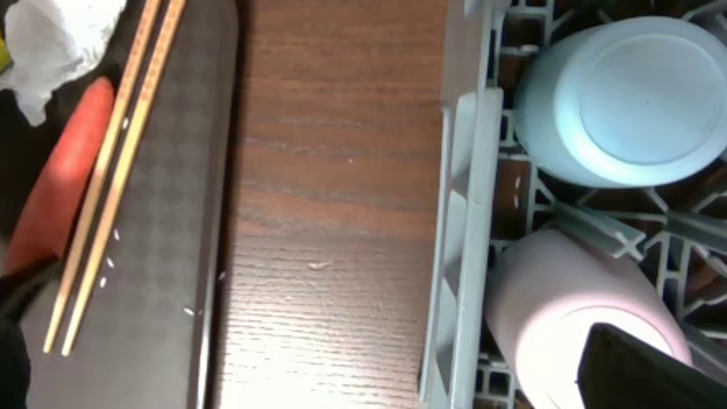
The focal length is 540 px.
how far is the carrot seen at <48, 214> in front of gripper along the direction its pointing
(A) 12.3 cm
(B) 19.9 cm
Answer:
B
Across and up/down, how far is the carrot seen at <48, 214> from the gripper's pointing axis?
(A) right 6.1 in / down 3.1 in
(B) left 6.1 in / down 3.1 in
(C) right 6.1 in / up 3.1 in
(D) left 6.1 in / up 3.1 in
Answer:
B
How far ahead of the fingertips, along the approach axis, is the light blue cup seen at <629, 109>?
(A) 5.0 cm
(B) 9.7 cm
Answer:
B
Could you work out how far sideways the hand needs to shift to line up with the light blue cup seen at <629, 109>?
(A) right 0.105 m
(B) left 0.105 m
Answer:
A
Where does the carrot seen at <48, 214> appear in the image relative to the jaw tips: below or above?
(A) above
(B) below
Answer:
A
